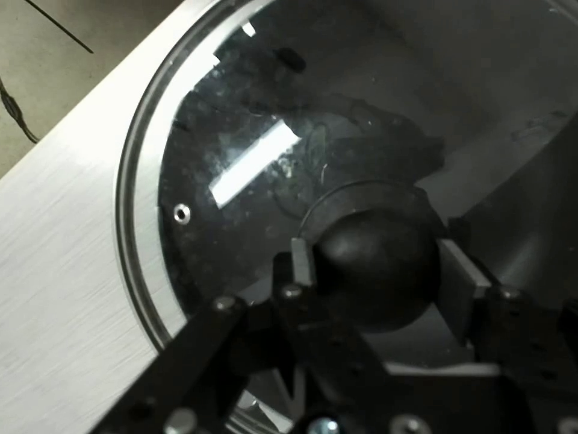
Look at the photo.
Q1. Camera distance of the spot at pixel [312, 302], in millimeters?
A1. Roughly 121 millimeters

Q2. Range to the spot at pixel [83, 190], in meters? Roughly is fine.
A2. Roughly 0.36 meters

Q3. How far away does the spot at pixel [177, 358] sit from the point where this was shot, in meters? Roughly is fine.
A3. Roughly 0.10 meters

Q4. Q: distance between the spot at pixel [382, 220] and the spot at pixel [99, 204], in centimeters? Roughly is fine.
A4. Roughly 27 centimeters

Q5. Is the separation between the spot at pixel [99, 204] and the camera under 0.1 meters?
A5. No

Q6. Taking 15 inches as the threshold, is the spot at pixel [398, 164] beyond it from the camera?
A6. No

